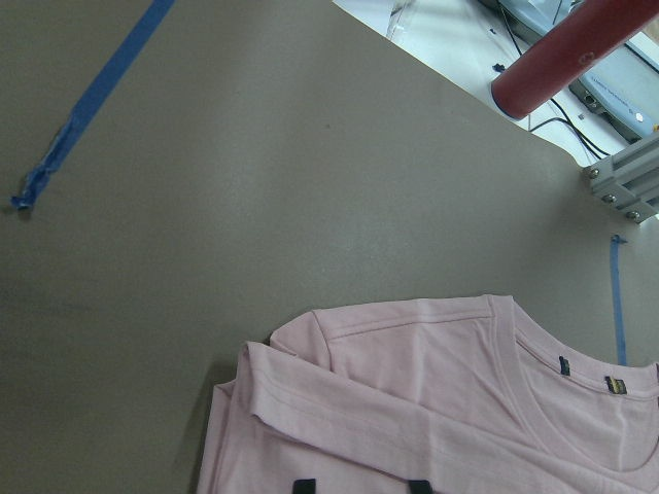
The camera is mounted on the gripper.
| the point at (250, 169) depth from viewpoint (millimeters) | 272 |
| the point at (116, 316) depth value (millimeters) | 209 |
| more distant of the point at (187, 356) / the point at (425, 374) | point at (425, 374) |
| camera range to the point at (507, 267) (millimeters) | 343 |
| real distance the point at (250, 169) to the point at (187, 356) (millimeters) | 111 |
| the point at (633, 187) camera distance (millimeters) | 412 |
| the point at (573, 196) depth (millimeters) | 418 |
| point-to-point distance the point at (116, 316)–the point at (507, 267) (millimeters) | 258 |
